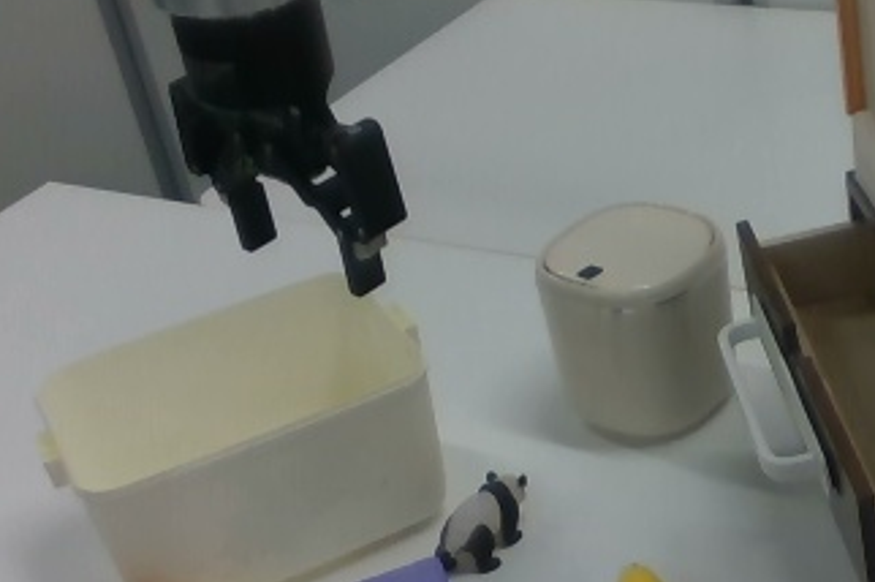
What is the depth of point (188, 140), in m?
0.925
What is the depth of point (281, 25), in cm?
82.1
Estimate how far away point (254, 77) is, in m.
0.828
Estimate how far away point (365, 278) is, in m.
0.897
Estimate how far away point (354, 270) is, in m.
0.895
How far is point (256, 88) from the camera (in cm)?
83.2
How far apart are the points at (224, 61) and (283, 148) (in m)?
0.061
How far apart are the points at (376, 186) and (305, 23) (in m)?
0.089
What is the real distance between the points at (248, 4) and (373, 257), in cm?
15.5
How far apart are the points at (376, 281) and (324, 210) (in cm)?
4.9
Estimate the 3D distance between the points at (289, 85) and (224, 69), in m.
0.033
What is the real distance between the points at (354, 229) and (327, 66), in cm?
8.6
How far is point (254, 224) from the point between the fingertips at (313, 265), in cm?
4.6
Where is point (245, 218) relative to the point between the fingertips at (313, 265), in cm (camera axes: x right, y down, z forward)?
-4.0, -2.7, 0.7
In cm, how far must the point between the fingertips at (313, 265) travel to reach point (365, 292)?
5.0
